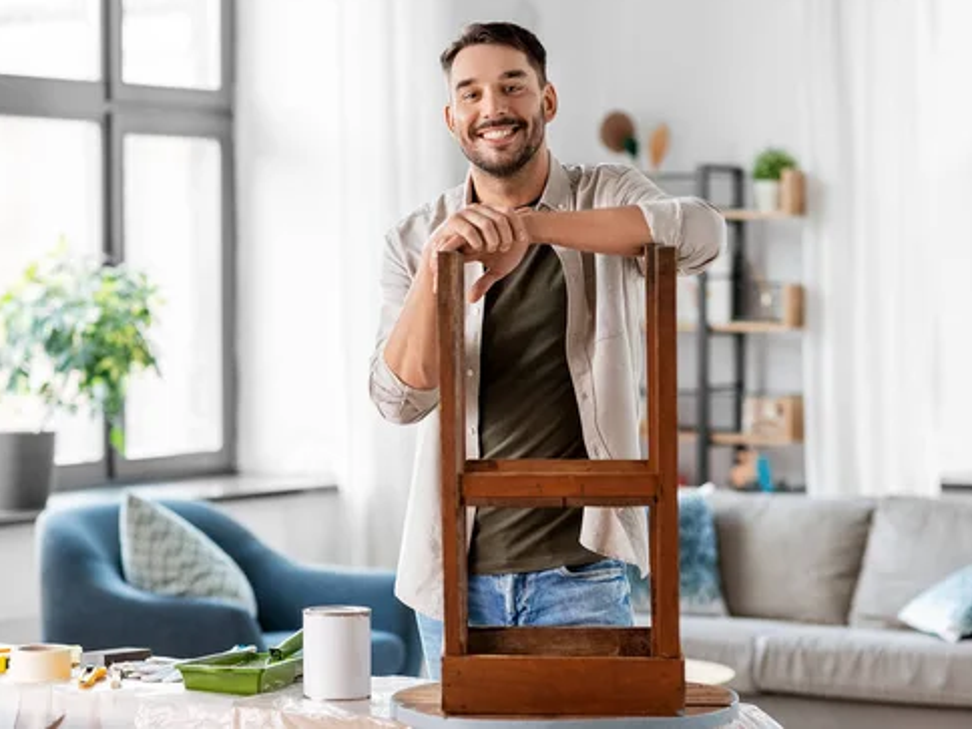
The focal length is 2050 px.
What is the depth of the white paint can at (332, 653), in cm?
277.3
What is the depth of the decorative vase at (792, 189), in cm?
688.7
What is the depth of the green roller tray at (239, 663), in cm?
287.5
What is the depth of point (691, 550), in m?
5.99
